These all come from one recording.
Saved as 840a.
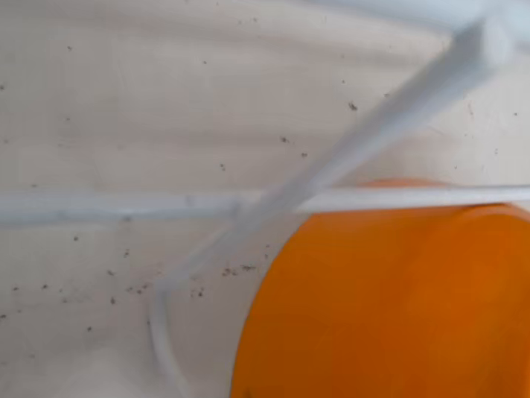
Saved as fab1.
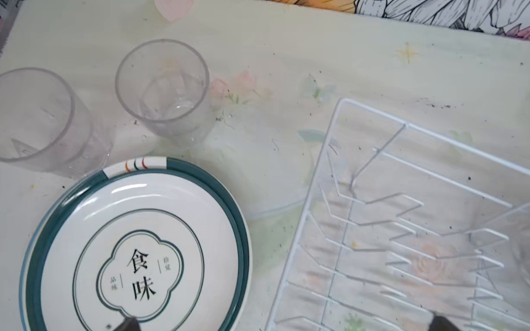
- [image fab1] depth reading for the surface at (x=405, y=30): 415 millimetres
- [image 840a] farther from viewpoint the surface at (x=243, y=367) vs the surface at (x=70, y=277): the surface at (x=70, y=277)
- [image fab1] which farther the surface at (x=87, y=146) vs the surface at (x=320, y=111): the surface at (x=320, y=111)
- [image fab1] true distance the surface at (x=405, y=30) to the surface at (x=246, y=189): 319 millimetres
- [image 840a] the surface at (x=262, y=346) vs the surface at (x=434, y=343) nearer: the surface at (x=434, y=343)
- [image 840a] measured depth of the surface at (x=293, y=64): 169 millimetres
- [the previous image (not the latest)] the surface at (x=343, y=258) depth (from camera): 105 millimetres
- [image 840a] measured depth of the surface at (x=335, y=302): 100 millimetres
